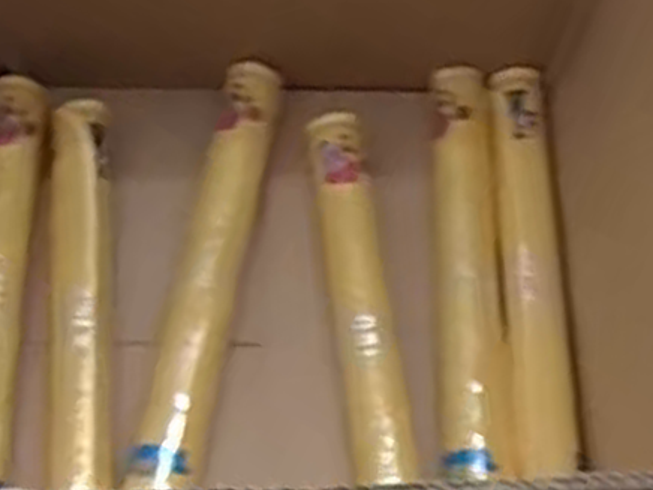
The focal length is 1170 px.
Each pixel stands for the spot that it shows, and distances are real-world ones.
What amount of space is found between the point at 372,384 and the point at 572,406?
195 millimetres

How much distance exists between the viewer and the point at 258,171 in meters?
1.203

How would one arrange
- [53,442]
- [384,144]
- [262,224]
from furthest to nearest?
[384,144] → [262,224] → [53,442]

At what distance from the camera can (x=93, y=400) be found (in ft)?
3.546

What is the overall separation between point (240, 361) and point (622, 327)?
14.67 inches

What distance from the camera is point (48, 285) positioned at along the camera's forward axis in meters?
1.142

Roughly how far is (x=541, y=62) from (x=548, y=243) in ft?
0.703

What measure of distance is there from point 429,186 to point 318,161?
129mm

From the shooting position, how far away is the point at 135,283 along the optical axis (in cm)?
130.5

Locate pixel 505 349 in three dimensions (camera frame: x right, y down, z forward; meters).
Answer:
(0.174, 0.102, 1.137)

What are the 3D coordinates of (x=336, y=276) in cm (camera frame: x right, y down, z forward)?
(1.0, 3.1, 116.3)

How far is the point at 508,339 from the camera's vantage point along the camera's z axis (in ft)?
3.753

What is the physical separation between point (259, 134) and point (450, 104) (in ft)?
0.692

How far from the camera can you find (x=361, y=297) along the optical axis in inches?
45.43

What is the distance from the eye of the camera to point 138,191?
1319 mm

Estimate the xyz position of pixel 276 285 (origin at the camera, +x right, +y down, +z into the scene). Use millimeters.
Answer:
(-50, 40, 1167)

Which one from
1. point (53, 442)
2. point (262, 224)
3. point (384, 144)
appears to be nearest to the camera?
point (53, 442)

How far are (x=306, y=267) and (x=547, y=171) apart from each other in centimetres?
28.1

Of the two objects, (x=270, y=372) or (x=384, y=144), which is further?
(x=384, y=144)

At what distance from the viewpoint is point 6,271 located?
1.141 metres

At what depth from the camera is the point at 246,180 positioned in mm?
1193

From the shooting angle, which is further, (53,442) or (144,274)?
(144,274)

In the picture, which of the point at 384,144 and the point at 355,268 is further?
the point at 384,144
